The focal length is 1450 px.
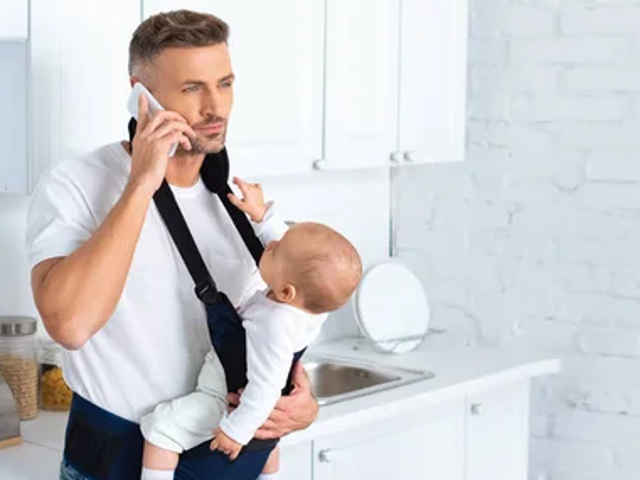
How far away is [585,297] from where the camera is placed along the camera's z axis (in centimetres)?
375

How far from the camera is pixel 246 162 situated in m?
3.08

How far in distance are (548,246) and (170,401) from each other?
1677mm

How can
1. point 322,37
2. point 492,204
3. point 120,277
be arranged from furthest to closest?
point 492,204
point 322,37
point 120,277

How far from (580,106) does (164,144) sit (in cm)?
170

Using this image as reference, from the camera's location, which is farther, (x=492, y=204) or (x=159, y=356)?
(x=492, y=204)

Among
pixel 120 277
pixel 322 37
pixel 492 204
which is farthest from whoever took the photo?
pixel 492 204

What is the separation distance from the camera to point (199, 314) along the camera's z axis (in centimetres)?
244

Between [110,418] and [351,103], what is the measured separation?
125 centimetres

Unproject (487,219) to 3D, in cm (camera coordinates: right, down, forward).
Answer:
(45, -5, 390)

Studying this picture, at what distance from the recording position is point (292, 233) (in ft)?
7.58

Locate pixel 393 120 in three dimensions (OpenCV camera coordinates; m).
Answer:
(0.18, -0.29, 3.54)

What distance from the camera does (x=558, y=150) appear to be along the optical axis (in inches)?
148

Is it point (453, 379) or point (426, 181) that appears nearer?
point (453, 379)

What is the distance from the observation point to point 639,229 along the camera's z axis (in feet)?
12.0

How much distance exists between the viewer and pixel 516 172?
383 cm

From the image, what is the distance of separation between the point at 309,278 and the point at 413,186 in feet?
5.82

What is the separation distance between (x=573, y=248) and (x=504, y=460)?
581mm

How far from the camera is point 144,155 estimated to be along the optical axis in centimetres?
230

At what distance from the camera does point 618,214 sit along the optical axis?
3.68 metres

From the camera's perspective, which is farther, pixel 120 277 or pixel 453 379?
pixel 453 379

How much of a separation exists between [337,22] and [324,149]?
0.95 ft

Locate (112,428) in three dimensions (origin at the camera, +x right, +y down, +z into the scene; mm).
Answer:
(-342, 311, 2366)
